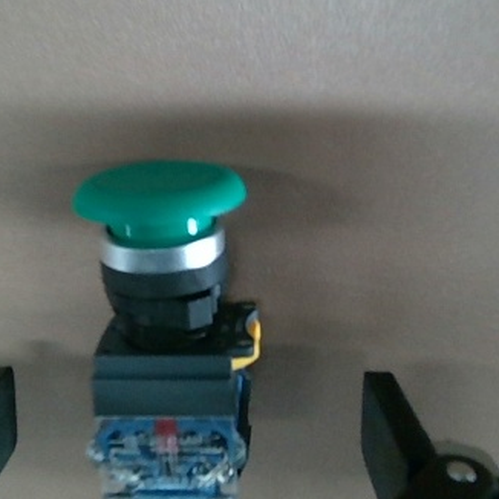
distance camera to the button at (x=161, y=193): 13 cm
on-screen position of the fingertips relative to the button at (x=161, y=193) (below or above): below
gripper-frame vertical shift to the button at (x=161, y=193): 6 cm up
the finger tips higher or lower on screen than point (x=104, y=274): lower
